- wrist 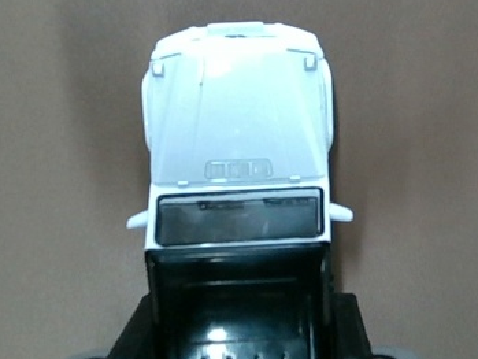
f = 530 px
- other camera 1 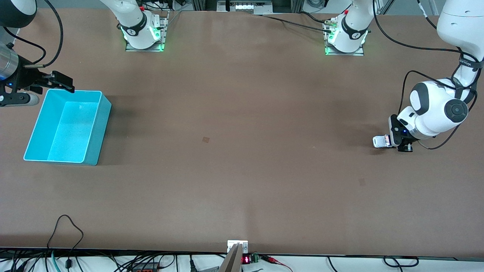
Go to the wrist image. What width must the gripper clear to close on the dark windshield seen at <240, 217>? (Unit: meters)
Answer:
0.012 m
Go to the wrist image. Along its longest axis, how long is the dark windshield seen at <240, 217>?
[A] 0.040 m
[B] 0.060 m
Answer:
A
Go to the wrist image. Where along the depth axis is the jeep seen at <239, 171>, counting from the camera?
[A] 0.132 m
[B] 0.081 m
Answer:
A
